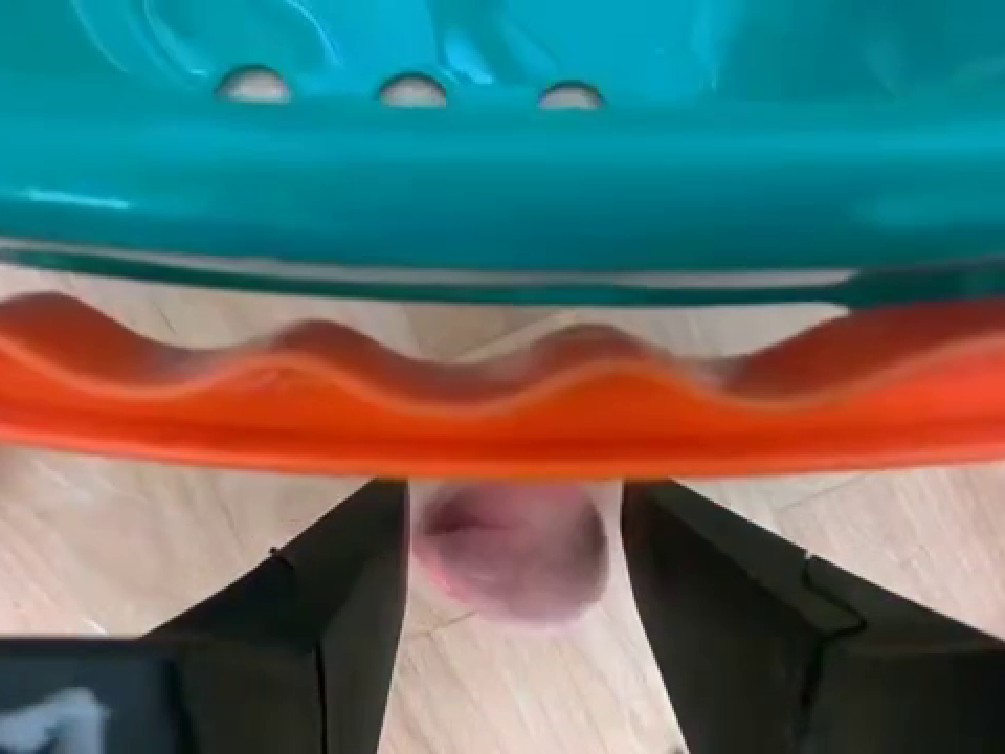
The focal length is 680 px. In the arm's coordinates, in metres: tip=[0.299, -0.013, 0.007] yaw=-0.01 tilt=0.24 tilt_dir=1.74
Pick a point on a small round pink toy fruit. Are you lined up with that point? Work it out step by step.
Small round pink toy fruit: at (507, 549)
Spot straight below the gripper: (509, 474)
Offset right in the picture ≈ 0.000 m
Offset up in the picture ≈ -0.014 m
Picture right, in the arm's axes = (cos(yaw), sin(yaw)) = (cos(-0.01), sin(-0.01)) = (1.000, -0.010)
Picture up, in the arm's axes = (-sin(yaw), cos(yaw)) = (0.010, 1.000)
Move = offset right × picture right + offset up × picture up = 0.000 × (1.000, -0.010) + (-0.014) × (0.010, 1.000) = (0.000, -0.014) m
New position = tip + move = (0.299, -0.013) + (0.000, -0.014) = (0.299, -0.027) m
Distance to move = √(0.000² + (-0.014)²) = 0.014 m
Lined up (within 0.02 m)? 0.014 < 0.02, so yes
